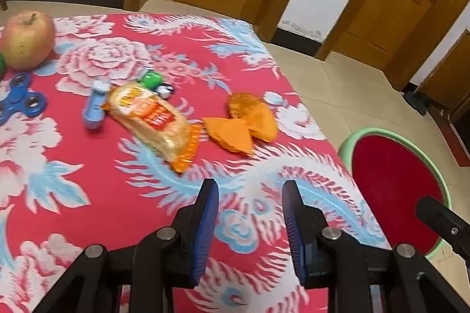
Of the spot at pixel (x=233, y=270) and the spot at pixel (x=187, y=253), the spot at pixel (x=187, y=253) is higher.
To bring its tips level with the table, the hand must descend 7.2 centimetres.
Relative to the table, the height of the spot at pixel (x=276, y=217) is 0.0 centimetres.
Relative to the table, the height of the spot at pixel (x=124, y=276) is 9.5 centimetres.
